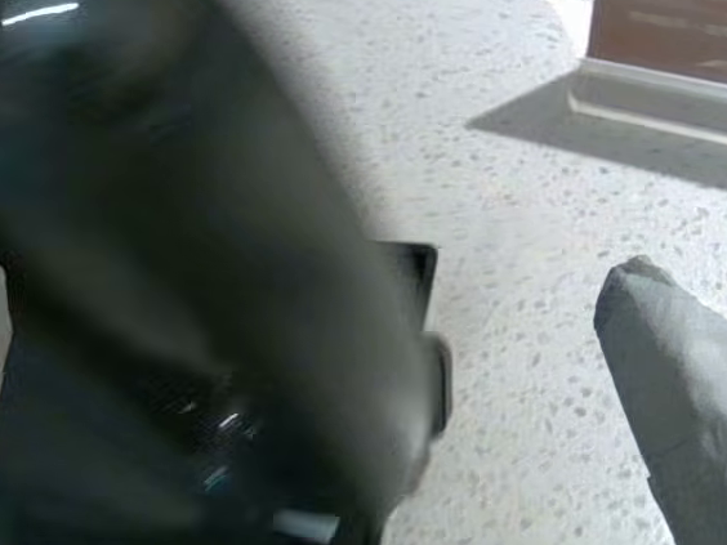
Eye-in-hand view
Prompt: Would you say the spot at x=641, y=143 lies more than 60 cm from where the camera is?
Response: No.

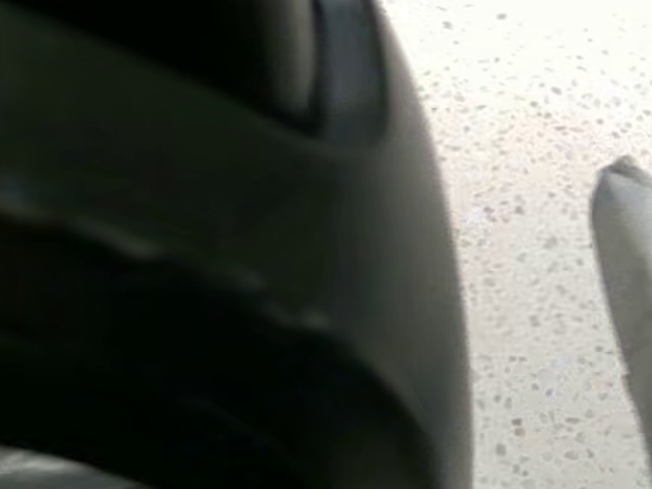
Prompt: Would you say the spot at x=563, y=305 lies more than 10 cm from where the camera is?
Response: Yes.

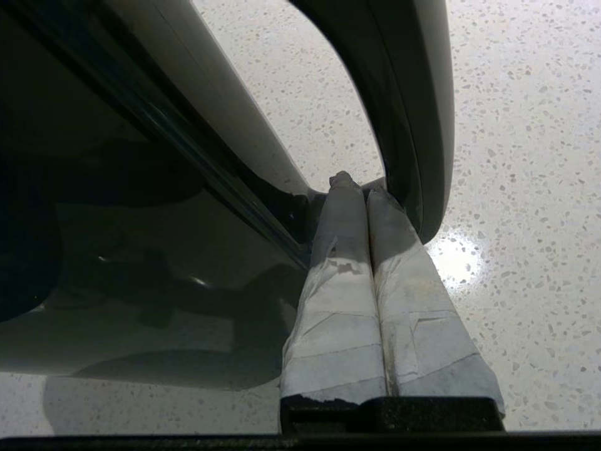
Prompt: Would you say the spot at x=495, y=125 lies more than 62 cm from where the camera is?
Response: No.

